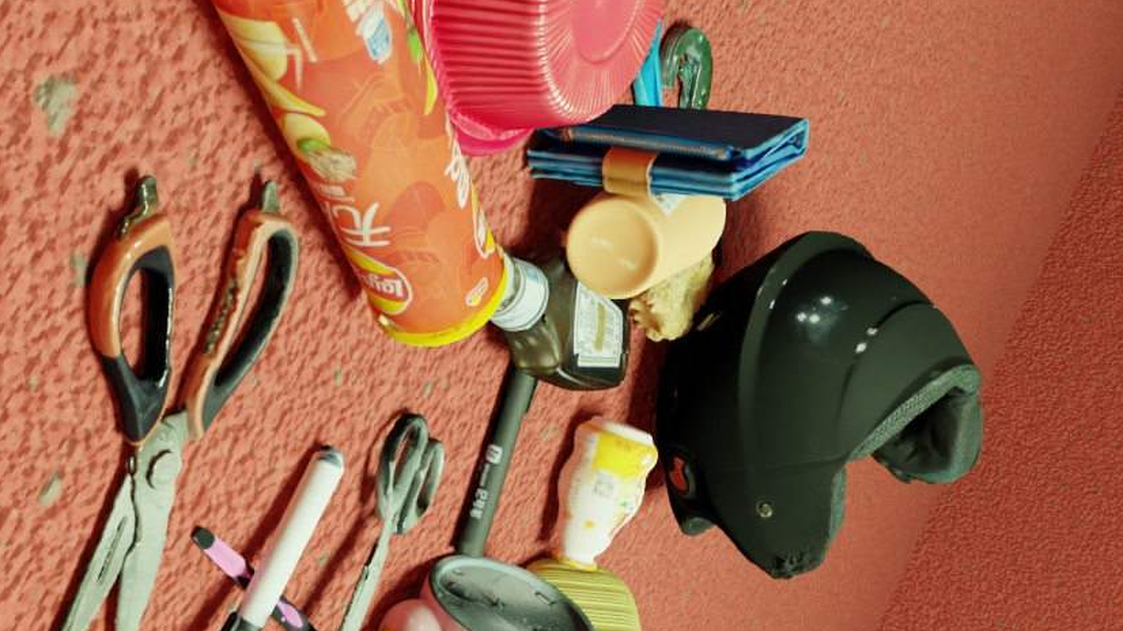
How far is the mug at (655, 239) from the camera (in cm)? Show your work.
Endpoints: (565, 244), (718, 243)
Real size ≈ 9.3 cm
Apparent size = √((718 − 565)² + (244 − 243)²) = 153 px
Focal length ≈ 1250 px
Depth = focal length × real size ÷ apparent size = 1250 × 9.3 ÷ 153 = 76.0 cm
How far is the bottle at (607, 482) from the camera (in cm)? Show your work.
Endpoints: (624, 424), (573, 565)
Real size ≈ 11.0 cm
Apparent size = √((624 − 573)² + (565 − 424)²) = 150 px
Depth = focal length × real size ÷ apparent size = 1250 × 11.0 ÷ 150 = 91.7 cm
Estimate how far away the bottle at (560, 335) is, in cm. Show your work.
Endpoints: (561, 256), (562, 388)
Real size ≈ 7.8 cm
Apparent size = √((562 − 561)² + (388 − 256)²) = 132 px
Depth = focal length × real size ÷ apparent size = 1250 × 7.8 ÷ 132 = 73.9 cm
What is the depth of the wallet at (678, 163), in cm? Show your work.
Endpoints: (534, 135), (800, 158)
Real size ≈ 15.2 cm
Apparent size = √((800 − 534)² + (158 − 135)²) = 267 px
Depth = focal length × real size ÷ apparent size = 1250 × 15.2 ÷ 267 = 71.2 cm
